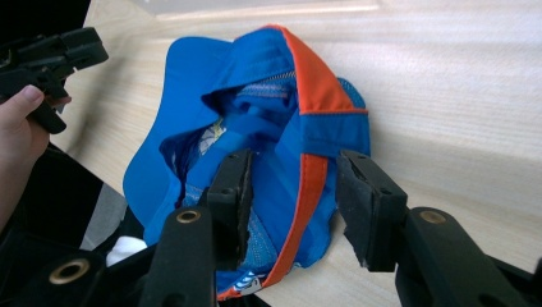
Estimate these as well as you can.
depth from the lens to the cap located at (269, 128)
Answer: about 7.4 in
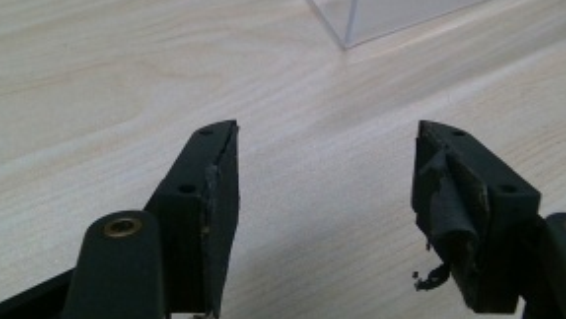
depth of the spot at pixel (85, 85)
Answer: about 6.6 in
